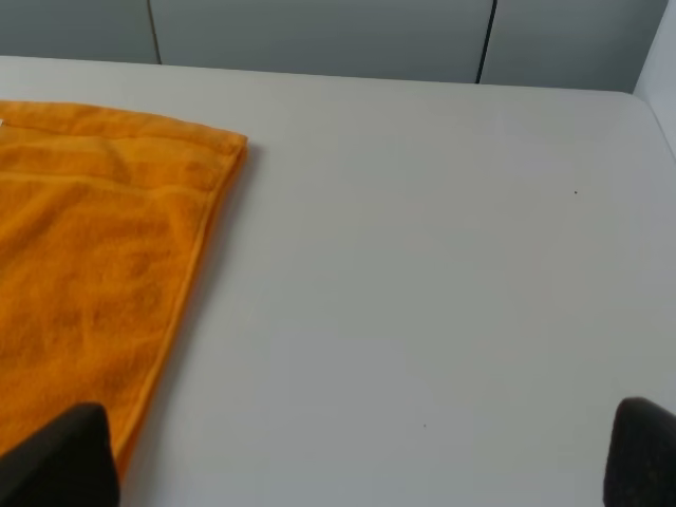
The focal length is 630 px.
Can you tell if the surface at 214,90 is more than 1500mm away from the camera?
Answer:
No.
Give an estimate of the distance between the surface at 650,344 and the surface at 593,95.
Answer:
Just about 311mm.
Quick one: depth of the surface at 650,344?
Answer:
The depth is 453mm.
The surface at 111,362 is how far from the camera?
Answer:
Its depth is about 413mm.
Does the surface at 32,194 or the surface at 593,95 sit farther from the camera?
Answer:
That's the surface at 593,95.
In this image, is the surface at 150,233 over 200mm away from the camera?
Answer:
Yes.
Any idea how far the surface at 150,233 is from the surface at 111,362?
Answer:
Approximately 113mm.
